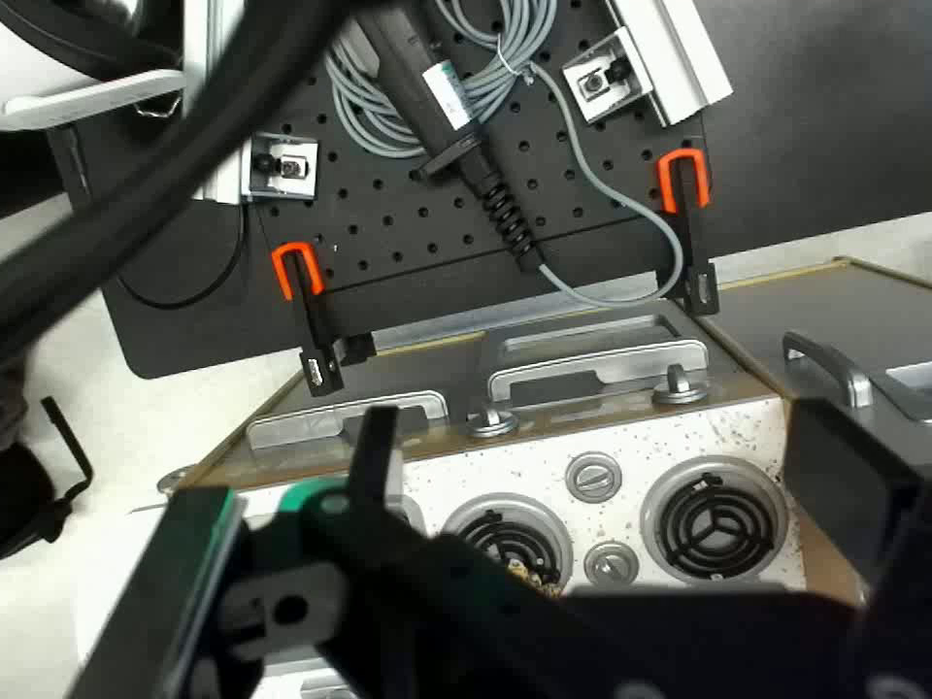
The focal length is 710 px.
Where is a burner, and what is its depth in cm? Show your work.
Location: (713, 511)
Endpoints: (642, 523), (787, 514)
Span in pixels = √((787 − 642)² + (523 − 514)²) = 145 px
Actual span ≈ 13.3 cm
Distance = focal length × actual span ÷ span in pixels = 710 × 13.3 ÷ 145 = 65.1 cm
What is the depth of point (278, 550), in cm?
11.1
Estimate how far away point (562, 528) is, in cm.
69.4
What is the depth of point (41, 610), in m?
1.519
